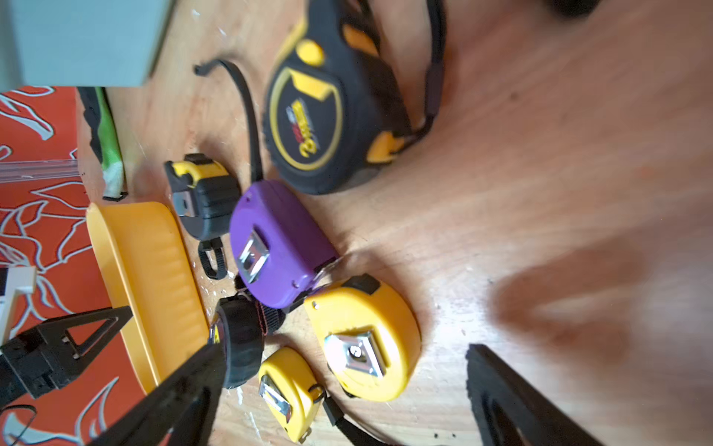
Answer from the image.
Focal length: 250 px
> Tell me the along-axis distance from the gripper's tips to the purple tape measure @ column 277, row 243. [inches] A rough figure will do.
~2in
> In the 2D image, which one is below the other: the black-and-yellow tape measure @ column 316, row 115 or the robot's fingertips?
The robot's fingertips
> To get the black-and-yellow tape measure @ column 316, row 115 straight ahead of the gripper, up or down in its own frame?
Up
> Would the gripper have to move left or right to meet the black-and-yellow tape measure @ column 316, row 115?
Left
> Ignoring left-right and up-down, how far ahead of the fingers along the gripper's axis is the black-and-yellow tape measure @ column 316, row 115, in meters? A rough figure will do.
~0.04m
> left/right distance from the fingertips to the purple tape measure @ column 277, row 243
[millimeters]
Left 42mm
